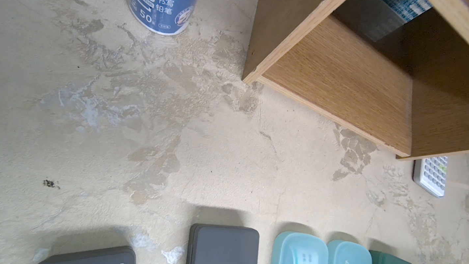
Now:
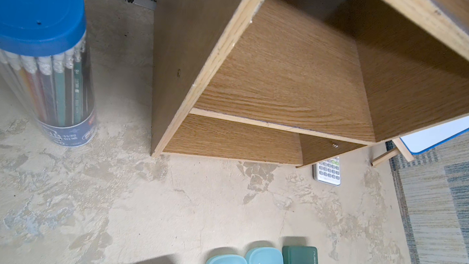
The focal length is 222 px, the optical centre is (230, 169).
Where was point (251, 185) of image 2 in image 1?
[345, 160]
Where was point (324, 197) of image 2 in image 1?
[419, 206]
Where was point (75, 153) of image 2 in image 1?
[158, 43]
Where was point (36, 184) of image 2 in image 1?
[106, 62]
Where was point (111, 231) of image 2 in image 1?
[180, 156]
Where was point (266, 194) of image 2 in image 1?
[359, 178]
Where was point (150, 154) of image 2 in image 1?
[241, 78]
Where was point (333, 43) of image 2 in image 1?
out of view
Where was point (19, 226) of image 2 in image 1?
[75, 108]
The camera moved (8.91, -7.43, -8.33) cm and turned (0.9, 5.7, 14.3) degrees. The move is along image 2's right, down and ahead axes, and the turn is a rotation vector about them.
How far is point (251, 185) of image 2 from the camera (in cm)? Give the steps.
Same point in image 1: (345, 160)
Lens distortion: small
Without the rotation = (345, 160) rotated by (-0.9, -5.7, -14.3) degrees = (313, 140)
Shift in x = 313 - 251 = 62 px
Pixels from centre = 313 - 230 = 83 px
Depth = (focal length · move right - pixels from centre · move ahead) / shift = (222 · 8.91 - 83 · (-8.33)) / 62 = (1978.02 - (-691.39)) / 62 = 2669.41 / 62 = 43.1 cm
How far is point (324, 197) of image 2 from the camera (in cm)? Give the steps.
Same point in image 1: (419, 206)
Lens distortion: small
Without the rotation = (419, 206) rotated by (-0.9, -5.7, -14.3) degrees = (387, 165)
Shift in x = 387 - 324 = 63 px
Pixels from centre = 387 - 230 = 157 px
Depth = (focal length · move right - pixels from centre · move ahead) / shift = (222 · 8.91 - 157 · (-8.33)) / 63 = (1978.02 - (-1307.81)) / 63 = 3285.83 / 63 = 52.2 cm
